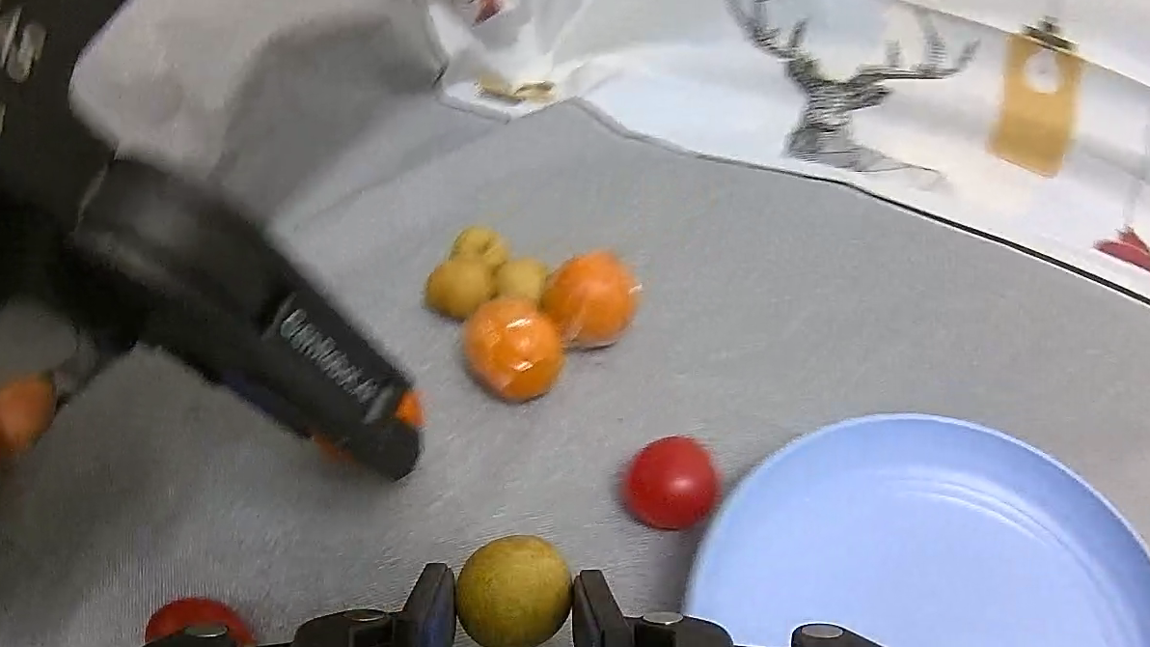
With 12 o'clock as straight ahead, which is closer to the direction of the blue plate at (x=947, y=542) for a viewer in front of the camera looking back at it: 9 o'clock or 3 o'clock?
Answer:
9 o'clock
Does dragging the blue plate at (x=947, y=542) rightward take it away from the middle of the image?
Answer:
yes
